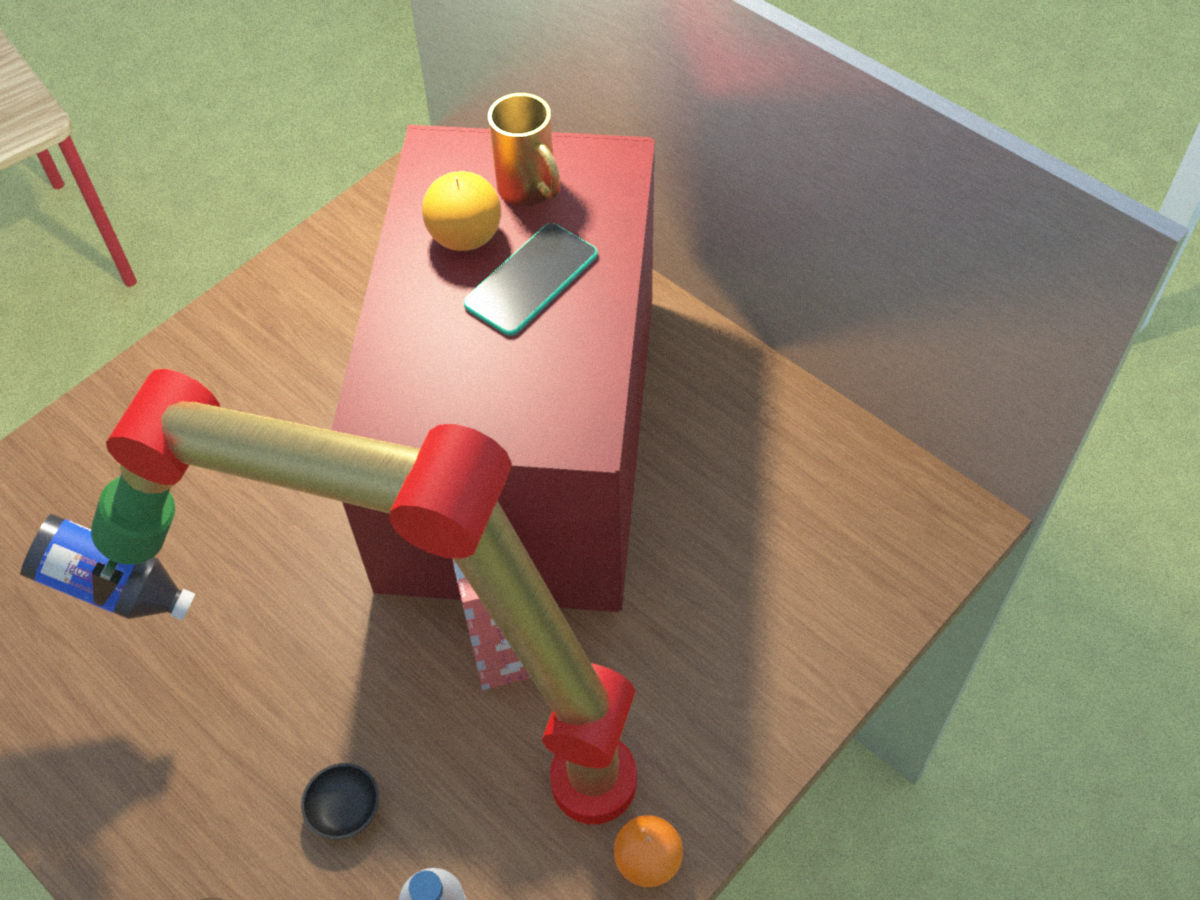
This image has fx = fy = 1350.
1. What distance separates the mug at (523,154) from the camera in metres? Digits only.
1.43
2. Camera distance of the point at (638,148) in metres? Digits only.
1.55
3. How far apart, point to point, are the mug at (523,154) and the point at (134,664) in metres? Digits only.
0.71
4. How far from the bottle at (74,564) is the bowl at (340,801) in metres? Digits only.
0.37
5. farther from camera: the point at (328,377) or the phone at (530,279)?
point at (328,377)
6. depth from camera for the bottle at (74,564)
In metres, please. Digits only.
1.34
